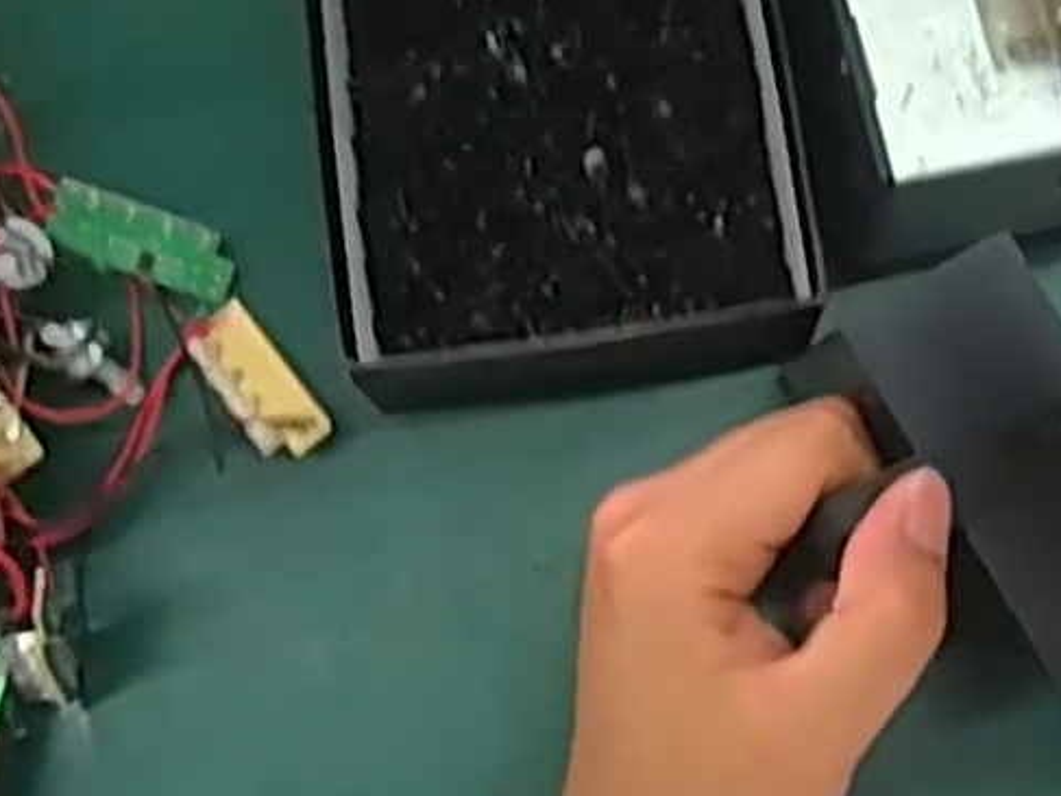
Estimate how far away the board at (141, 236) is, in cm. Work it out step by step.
Edges: (52, 208), (235, 281)
Real size ≈ 5.1 cm
Size in pixels = sqrt((235 - 52)^2 + (281 - 208)^2) = 197 px
Focal length ≈ 1500 px
Depth = focal length * real size / size in pixels = 1500 * 5.1 / 197 = 38.8 cm
